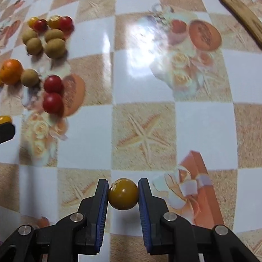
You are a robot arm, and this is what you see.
**Question:** Based on this photo, what's the distance between the point at column 115, row 76 and the darker yellow tomato at column 123, row 194?
A. 201mm B. 323mm C. 126mm D. 516mm
**Answer:** C.

**Question:** Based on this photo, what's the distance between the point at column 245, row 26 and the point at column 216, row 77?
A. 57mm B. 108mm
**Answer:** B.

**Question:** Need depth of the darker yellow tomato at column 123, row 194 from the camera.
A. 25mm B. 225mm C. 52mm D. 108mm
**Answer:** D.

